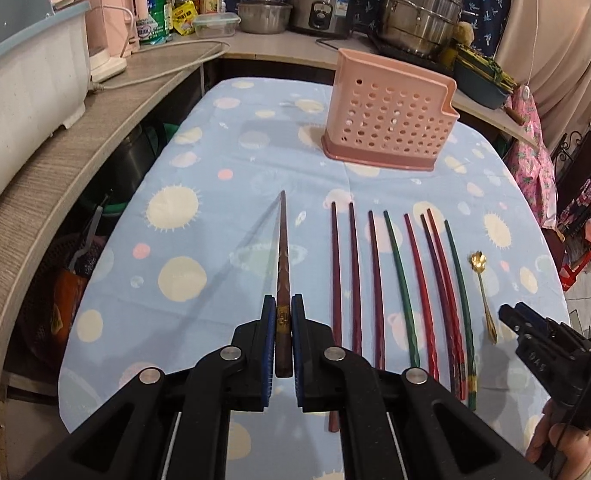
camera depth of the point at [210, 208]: 281 millimetres.
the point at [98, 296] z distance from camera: 204 millimetres.
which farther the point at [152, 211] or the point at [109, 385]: The point at [152, 211].
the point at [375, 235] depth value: 285 millimetres.
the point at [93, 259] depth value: 442 millimetres.
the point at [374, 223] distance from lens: 297 millimetres.
